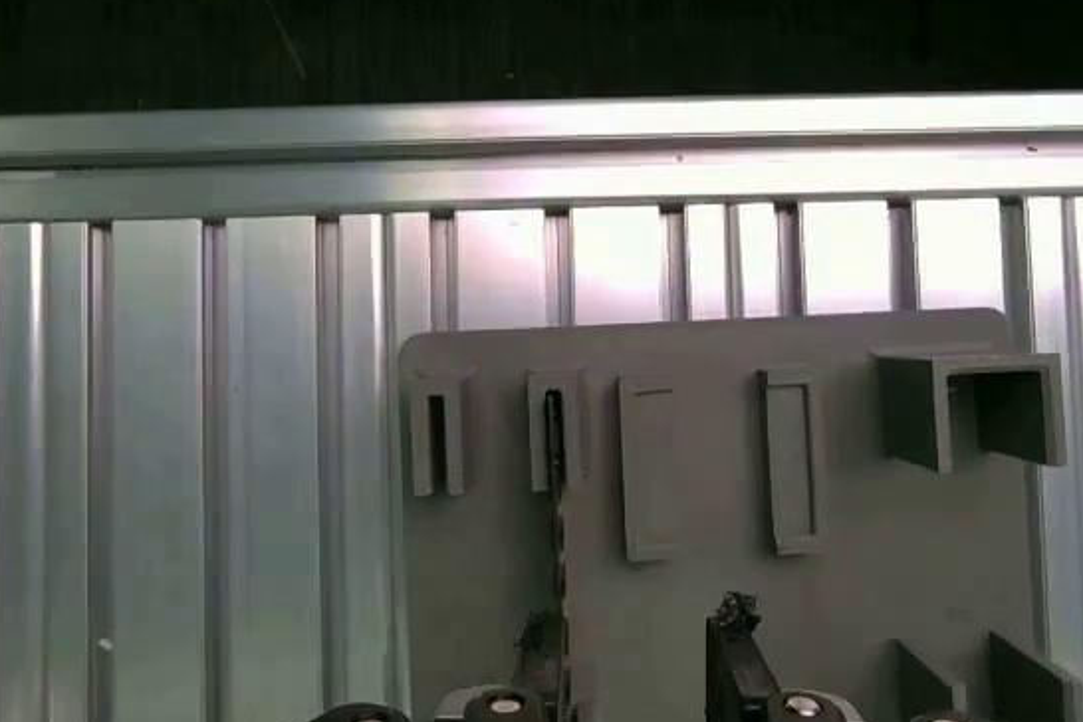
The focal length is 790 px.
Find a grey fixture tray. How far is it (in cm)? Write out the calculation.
Position in the image: (826, 467)
Endpoints: (405, 546), (1033, 534)
Size in pixels = √((1033 - 405)² + (546 - 534)²) = 628 px
Actual size ≈ 21.0 cm
Distance from the camera = focal length · actual size / size in pixels = 790 · 21.0 / 628 = 26.4 cm
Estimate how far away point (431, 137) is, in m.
0.271
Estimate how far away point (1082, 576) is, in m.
0.264
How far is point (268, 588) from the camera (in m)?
0.265
